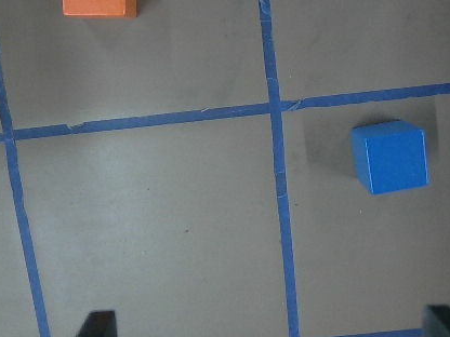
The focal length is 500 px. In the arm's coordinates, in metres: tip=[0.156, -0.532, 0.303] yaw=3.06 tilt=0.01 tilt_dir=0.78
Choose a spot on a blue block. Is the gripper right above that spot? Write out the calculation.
Blue block: pixel (389, 149)
Going straight down, the gripper lands at: (245, 161)
Error right in the image ≈ 0.117 m
Error up in the image ≈ 0.016 m
Image right, in the arm's axes = (cos(yaw), sin(yaw)) = (cos(3.06), sin(3.06)) = (-0.997, 0.082)
Image up, in the arm's axes = (-sin(yaw), cos(yaw)) = (-0.082, -0.997)
Move = error right × image right + error up × image up = 0.117 × (-0.997, 0.082) + 0.016 × (-0.082, -0.997) = (-0.118, -0.006) m
New position = tip + move = (0.156, -0.532) + (-0.118, -0.006) = (0.038, -0.538) m
Distance to move = √((-0.118)² + (-0.006)²) = 0.118 m
Lined up (within 0.02 m)? 0.118 ≥ 0.02, so no
